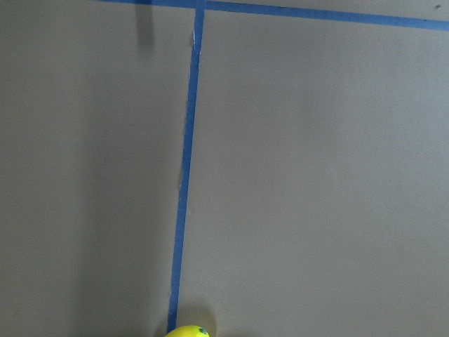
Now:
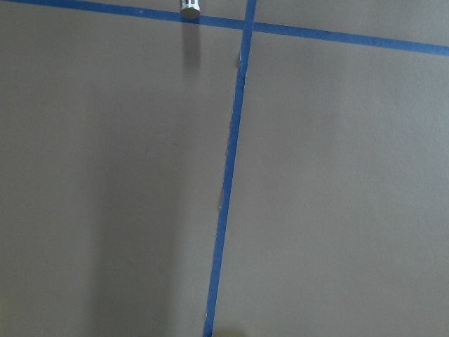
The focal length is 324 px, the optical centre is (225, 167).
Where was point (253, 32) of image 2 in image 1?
[205, 11]
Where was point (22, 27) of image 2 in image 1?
out of view
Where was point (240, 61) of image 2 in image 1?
[194, 40]
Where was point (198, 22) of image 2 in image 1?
[151, 2]
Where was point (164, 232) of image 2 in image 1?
[126, 212]
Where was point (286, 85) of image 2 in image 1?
[240, 62]
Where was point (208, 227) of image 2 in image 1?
[169, 206]
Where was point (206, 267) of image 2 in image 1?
[169, 245]
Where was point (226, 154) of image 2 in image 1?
[184, 132]
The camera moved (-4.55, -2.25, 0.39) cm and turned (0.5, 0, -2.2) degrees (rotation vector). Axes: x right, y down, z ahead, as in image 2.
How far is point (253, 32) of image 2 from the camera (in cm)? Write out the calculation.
Match in image 1: (205, 11)
Lens distortion: small
With the camera's turn undone = (205, 11) rotated by (-0.5, 0, 2.2) degrees = (211, 14)
Parallax in x = 211 − 253 = -42 px
Pixels from centre = 211 − 225 = -14 px
Depth = (focal length × move right − pixels from centre × move ahead) / parallax = (324 × (-4.55) − (-14) × 0.39) / (-42) = (-1474.2 − (-5.46)) / (-42) = -1468.74 / (-42) = 35.0 cm
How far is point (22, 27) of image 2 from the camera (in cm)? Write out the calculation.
Match in image 1: out of view, so can't triangulate
Depth by eye ≈ 35.5 cm
